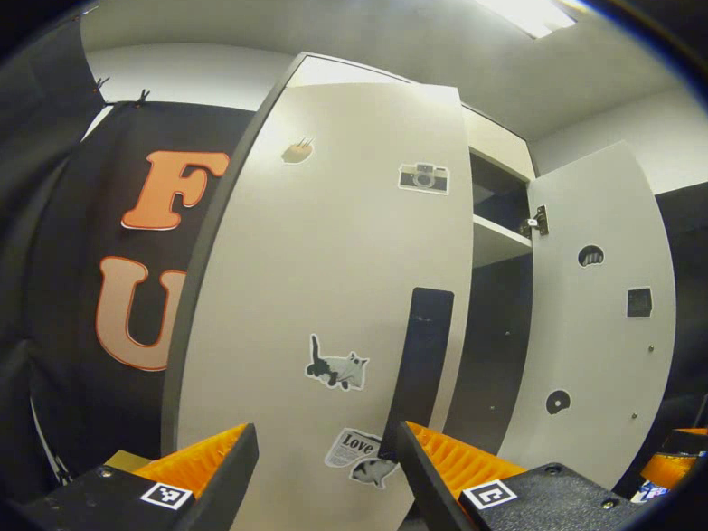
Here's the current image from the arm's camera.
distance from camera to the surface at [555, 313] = 15in
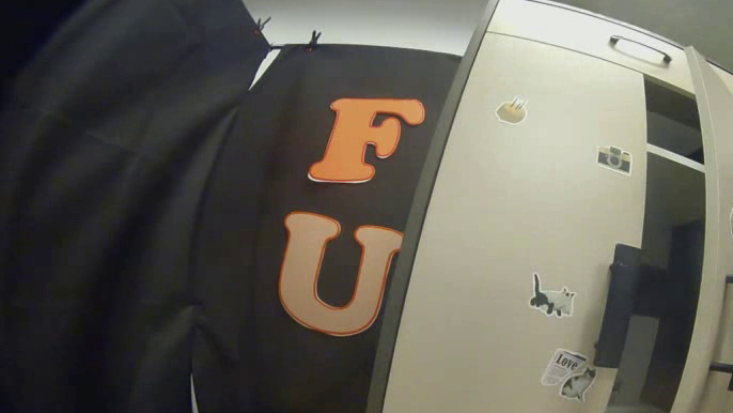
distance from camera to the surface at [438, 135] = 15in
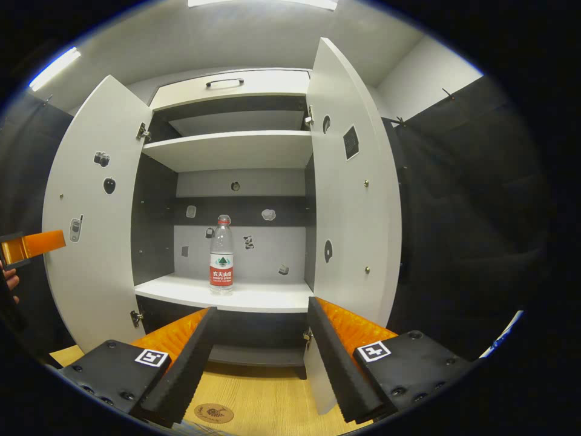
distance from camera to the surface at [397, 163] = 40in
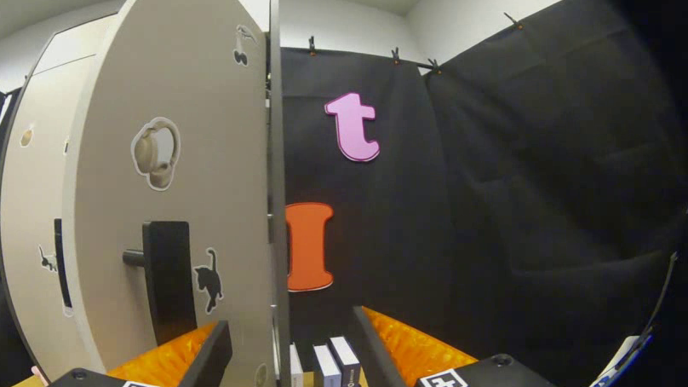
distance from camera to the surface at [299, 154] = 35in
